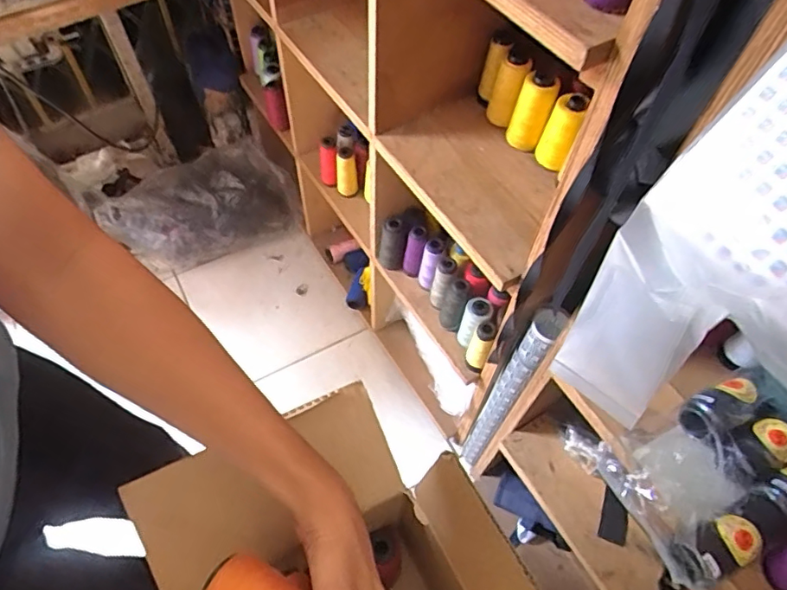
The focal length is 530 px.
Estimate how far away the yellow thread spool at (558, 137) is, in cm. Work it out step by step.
Opposite edges: (578, 92), (544, 168)
Actual size ~ 11.7 cm
Size in the image = sqrt((578 - 544)**2 + (168 - 92)**2) = 83 px
Depth = focal length * actual size / size in the image = 530 * 11.7 / 83 = 74.7 cm
